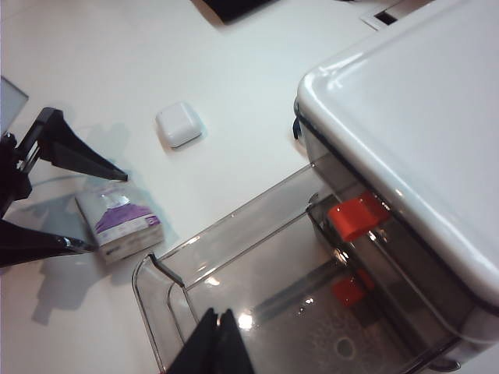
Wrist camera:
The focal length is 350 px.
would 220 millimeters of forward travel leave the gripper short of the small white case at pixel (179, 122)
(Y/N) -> Y
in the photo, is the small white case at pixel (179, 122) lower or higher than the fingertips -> higher
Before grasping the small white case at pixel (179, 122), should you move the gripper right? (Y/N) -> N
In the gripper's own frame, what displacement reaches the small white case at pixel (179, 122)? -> 79 millimeters left, then 62 millimeters down, then 303 millimeters forward
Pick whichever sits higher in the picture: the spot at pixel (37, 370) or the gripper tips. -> the gripper tips
